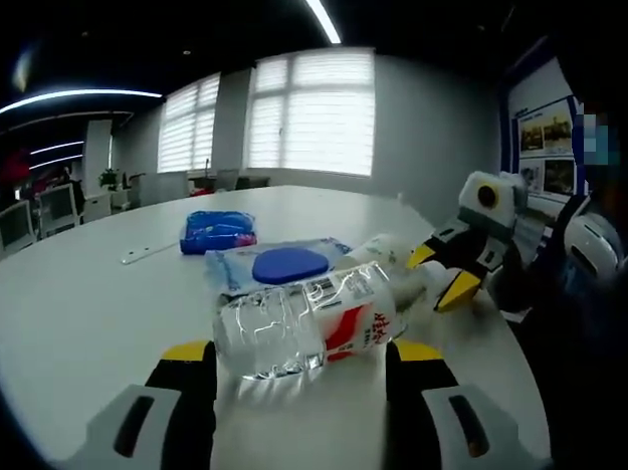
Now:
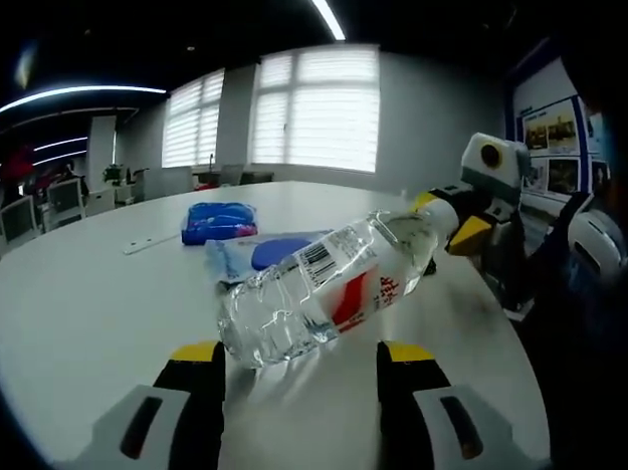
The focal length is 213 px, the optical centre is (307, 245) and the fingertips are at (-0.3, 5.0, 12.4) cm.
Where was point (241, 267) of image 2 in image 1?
[242, 278]
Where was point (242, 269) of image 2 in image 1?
[243, 280]
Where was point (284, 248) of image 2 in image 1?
[285, 260]
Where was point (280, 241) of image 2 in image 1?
[280, 250]
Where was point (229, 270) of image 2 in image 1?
[230, 282]
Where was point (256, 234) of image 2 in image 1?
[256, 244]
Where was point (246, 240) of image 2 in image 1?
[246, 250]
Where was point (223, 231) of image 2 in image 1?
[222, 241]
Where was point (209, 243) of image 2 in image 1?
[209, 254]
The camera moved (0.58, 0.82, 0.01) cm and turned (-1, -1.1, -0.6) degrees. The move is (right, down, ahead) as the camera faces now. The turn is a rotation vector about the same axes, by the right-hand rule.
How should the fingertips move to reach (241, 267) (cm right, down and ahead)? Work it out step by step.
In image 1: (242, 278)
Lens distortion: small
Corrected for the turn = (242, 278) rotated by (1, 1.1, 0.6) degrees = (246, 273)
Parallax in y = 273 − 267 = 6 px, too small to triangulate
Depth by eye ≈ 24.2 cm
Right of the camera ≈ -7.7 cm
Down from the camera ≈ 2.6 cm
From the fingertips = (right, down, depth) − fingertips = (-7.7, 2.6, 24.2) − (-0.3, 5.0, 12.4) = (-7.4, -2.4, 11.8) cm
Is that point where the fingertips would close? no
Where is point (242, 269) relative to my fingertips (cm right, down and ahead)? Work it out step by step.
In image 1: (243, 280)
Lens distortion: small
Corrected for the turn = (243, 280) rotated by (1, 1.1, 0.6) degrees = (247, 275)
Parallax in y = 275 − 269 = 6 px, too small to triangulate
Depth by eye ≈ 23.9 cm
Right of the camera ≈ -7.5 cm
Down from the camera ≈ 2.8 cm
From the fingertips = (right, down, depth) − fingertips = (-7.5, 2.8, 23.9) − (-0.3, 5.0, 12.4) = (-7.2, -2.2, 11.5) cm
Is that point where the fingertips would close? no
